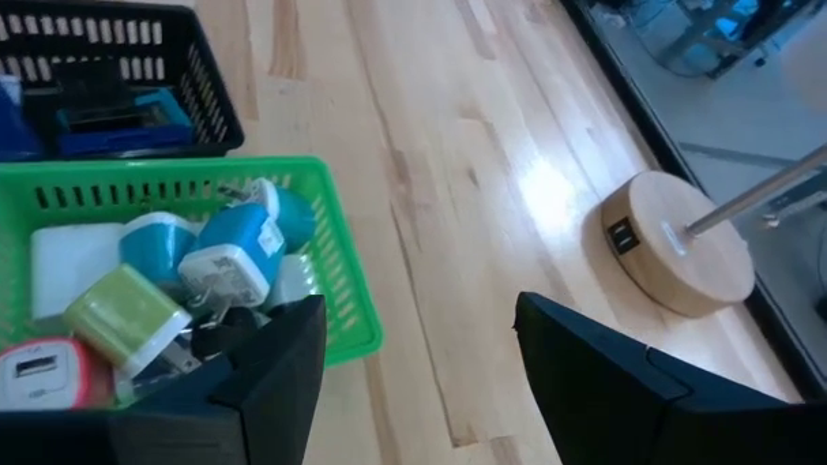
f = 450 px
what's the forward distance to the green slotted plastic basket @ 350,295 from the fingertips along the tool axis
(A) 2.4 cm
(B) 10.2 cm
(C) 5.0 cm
B
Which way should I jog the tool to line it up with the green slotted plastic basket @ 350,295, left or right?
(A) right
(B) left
B
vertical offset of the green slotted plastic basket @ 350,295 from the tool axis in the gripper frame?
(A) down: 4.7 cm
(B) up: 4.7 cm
A
